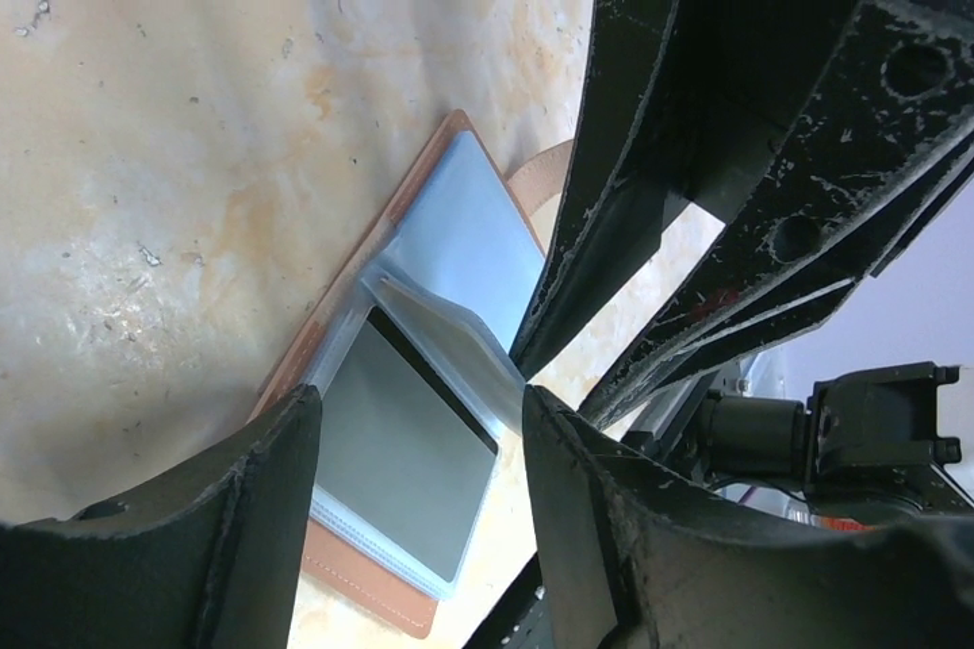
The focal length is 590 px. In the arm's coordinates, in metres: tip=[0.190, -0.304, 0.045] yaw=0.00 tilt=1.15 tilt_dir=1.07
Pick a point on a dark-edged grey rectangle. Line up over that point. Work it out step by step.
Dark-edged grey rectangle: at (405, 440)
Where the gripper would land: (333, 394)
Gap right in the image ≈ 0.031 m
Gap up in the image ≈ -0.016 m
Image right, in the arm's axes = (cos(yaw), sin(yaw)) = (cos(0.00), sin(0.00)) = (1.000, 0.000)
Image up, in the arm's axes = (-sin(yaw), cos(yaw)) = (0.000, 1.000)
Move = gap right × image right + gap up × image up = 0.031 × (1.000, 0.000) + (-0.016) × (0.000, 1.000) = (0.031, -0.016) m
Target = tip + move = (0.190, -0.304) + (0.031, -0.016) = (0.221, -0.320) m
Length of the move = √(0.031² + (-0.016)²) = 0.035 m
Lined up before the move (within 0.02 m)? 0.035 ≥ 0.02, so no
